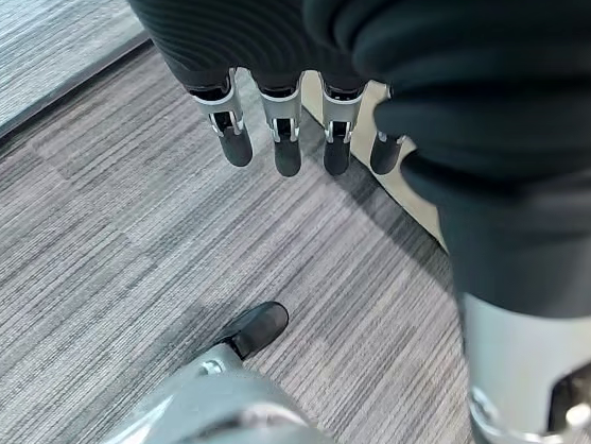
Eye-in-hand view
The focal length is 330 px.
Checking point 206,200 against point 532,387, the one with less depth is point 532,387.
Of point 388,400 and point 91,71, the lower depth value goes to point 388,400.
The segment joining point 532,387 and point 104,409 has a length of 61.4 centimetres.
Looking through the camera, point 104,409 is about 50.6 centimetres away.
